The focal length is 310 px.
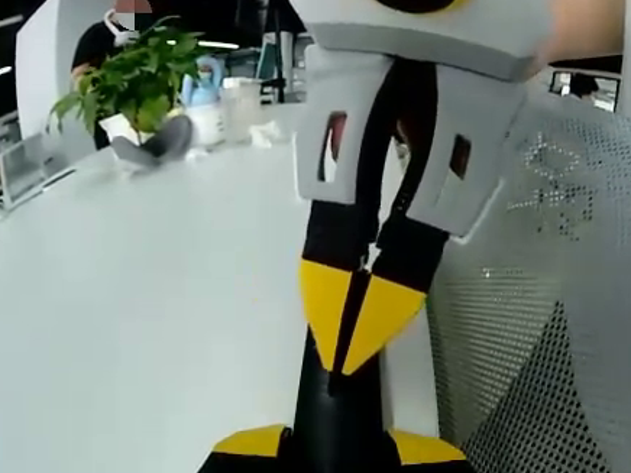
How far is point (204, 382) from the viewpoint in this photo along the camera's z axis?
143 mm

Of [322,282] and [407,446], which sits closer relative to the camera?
[407,446]

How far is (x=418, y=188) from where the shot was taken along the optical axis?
9.8cm

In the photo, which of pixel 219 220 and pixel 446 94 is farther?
pixel 219 220

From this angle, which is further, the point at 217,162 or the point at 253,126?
the point at 253,126

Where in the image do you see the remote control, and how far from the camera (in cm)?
(336,412), 11.2 cm

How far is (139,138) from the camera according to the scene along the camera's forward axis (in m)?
0.563

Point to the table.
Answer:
(81,339)

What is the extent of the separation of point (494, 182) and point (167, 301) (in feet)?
0.693

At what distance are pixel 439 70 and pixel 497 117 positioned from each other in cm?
2.5

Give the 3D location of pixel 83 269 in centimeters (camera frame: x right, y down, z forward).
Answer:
(-23.9, 2.3, 24.6)

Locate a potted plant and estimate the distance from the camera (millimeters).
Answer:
(138, 77), 477 millimeters

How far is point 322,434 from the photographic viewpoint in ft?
0.344

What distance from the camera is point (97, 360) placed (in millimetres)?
152

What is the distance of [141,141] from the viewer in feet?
1.870

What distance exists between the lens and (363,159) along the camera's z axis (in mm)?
107

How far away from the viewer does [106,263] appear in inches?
9.91

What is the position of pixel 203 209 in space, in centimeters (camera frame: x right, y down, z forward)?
(-12.9, -3.4, 33.8)

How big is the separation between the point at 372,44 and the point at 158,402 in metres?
0.187

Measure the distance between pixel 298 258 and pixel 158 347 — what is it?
0.125 metres
